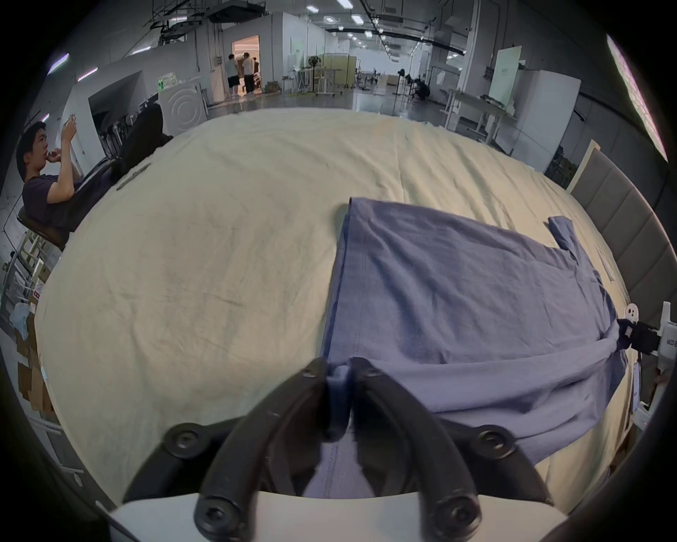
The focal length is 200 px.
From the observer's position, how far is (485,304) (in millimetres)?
174

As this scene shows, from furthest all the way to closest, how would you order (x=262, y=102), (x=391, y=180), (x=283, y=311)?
(x=262, y=102) > (x=391, y=180) > (x=283, y=311)

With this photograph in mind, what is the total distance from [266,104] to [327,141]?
4.647 metres

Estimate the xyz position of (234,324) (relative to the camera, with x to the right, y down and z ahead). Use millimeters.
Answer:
(-90, 45, 155)

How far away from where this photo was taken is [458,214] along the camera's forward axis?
254 mm

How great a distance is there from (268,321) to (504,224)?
0.369m

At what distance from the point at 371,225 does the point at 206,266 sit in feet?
0.617

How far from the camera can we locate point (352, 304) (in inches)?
6.64

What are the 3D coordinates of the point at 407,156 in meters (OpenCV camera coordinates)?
(0.142, -0.240, 0.356)

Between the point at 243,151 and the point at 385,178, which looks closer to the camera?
the point at 385,178

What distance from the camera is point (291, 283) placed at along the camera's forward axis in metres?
0.181

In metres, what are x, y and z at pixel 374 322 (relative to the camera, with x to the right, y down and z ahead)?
(0.029, 0.041, 0.160)

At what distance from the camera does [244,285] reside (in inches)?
6.96

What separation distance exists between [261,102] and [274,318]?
5331mm

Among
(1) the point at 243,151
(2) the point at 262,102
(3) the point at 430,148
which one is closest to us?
(1) the point at 243,151

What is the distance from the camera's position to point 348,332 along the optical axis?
0.507 feet

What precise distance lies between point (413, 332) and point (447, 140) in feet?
2.134

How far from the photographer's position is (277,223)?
22.4cm

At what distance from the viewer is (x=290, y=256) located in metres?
0.198

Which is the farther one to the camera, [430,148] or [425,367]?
[430,148]

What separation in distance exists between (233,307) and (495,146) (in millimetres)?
4320

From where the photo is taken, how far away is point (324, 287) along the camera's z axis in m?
0.180

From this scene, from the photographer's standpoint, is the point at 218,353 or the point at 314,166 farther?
the point at 314,166
